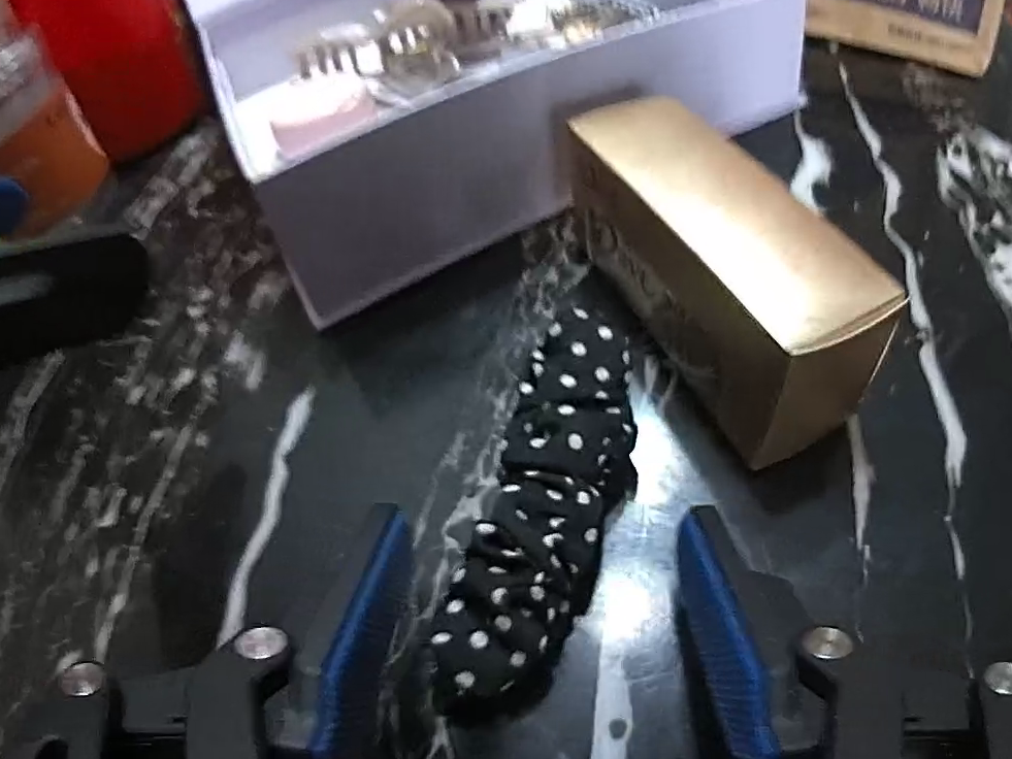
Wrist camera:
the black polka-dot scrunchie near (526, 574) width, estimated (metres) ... 0.024
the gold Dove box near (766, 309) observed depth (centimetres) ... 12.1
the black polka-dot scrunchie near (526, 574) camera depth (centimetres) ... 11.8
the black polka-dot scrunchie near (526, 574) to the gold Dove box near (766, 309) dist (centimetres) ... 7.1
